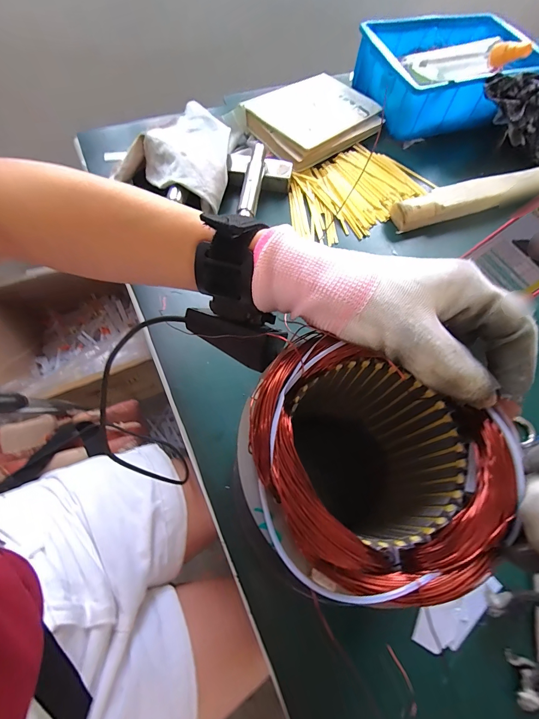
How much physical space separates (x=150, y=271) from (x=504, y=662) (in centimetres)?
41.2

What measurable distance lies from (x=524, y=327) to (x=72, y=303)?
113.0 centimetres

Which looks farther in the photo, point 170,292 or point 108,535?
point 108,535

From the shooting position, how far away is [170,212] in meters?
0.189

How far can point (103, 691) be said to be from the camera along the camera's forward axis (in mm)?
343

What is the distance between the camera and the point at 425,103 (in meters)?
0.511

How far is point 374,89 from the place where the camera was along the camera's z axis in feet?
1.916

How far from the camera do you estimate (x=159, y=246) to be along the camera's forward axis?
20.1 centimetres

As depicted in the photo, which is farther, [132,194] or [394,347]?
[132,194]

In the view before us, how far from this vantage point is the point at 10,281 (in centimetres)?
76.5

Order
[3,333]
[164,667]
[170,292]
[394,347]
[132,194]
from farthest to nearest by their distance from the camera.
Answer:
[3,333]
[164,667]
[170,292]
[132,194]
[394,347]

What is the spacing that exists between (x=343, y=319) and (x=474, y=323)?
0.067m

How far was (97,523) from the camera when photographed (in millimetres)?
427

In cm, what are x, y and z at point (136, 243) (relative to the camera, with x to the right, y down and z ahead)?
(-8.1, -7.1, 20.1)

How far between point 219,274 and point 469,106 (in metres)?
0.620

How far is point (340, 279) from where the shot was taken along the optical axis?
16.7cm

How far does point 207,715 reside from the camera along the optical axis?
38.8 cm

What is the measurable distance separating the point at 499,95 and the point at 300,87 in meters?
0.310

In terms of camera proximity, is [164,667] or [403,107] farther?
[403,107]

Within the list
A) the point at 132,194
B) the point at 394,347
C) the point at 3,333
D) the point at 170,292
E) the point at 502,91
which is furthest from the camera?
the point at 3,333

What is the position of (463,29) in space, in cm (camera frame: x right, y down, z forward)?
(35.1, -59.7, 59.4)

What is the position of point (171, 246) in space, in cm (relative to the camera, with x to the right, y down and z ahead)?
(-5.9, -6.9, 19.9)

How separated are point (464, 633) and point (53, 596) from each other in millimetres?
382
